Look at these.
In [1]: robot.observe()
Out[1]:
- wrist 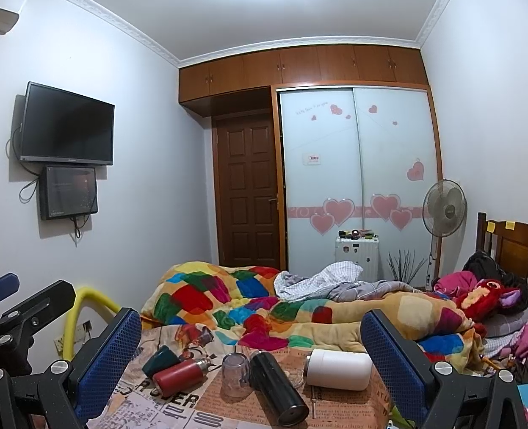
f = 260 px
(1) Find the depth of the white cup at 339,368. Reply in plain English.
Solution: Approximately 0.44 m.
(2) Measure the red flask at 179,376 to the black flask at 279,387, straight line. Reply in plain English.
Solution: Estimated: 0.23 m.
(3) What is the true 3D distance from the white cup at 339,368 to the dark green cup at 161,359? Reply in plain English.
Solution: Around 0.40 m, point to point.
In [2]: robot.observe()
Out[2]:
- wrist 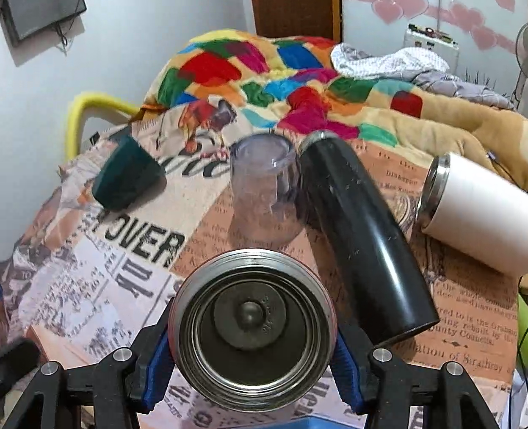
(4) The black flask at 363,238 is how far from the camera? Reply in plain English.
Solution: Looks like 0.17 m.
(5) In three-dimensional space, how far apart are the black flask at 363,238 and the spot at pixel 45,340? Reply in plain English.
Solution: About 0.34 m.
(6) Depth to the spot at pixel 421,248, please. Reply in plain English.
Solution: Approximately 0.22 m.
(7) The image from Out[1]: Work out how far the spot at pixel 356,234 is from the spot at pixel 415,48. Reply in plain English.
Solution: That's roughly 2.05 m.
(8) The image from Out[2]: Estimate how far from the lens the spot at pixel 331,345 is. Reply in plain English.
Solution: About 0.08 m.
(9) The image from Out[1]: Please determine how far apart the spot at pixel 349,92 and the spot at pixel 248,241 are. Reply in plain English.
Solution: 2.05 m or so.
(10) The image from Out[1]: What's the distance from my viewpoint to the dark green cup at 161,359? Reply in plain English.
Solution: Close to 0.51 m.
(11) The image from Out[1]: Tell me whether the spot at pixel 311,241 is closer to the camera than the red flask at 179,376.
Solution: no
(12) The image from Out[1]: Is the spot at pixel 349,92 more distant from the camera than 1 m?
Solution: yes
